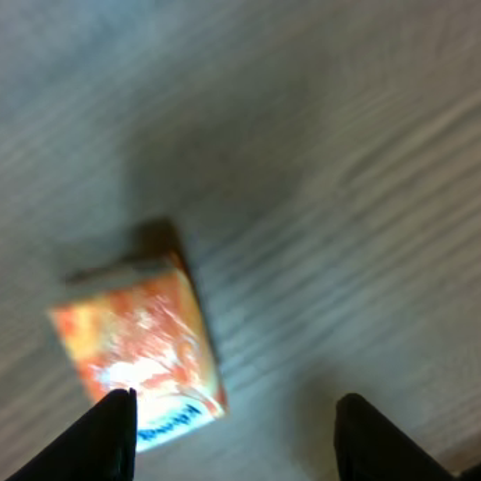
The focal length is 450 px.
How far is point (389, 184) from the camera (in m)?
0.196
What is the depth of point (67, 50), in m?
0.160
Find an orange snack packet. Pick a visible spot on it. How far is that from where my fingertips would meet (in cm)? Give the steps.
Where the fingertips would meet: pixel (239, 415), depth ≈ 9.5 cm
Orange snack packet: pixel (130, 329), depth ≈ 17.3 cm
Forward = object depth - fingertip depth = 17.3 - 9.5 = 7.8 cm
Right of the fingertips ≈ -4.2 cm
Down from the fingertips ≈ -0.4 cm
Total distance = √(forward² + right² + down²) = √(7.8² + (-4.2)² + (-0.4)²) = 8.9 cm
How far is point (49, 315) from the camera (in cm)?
19.3
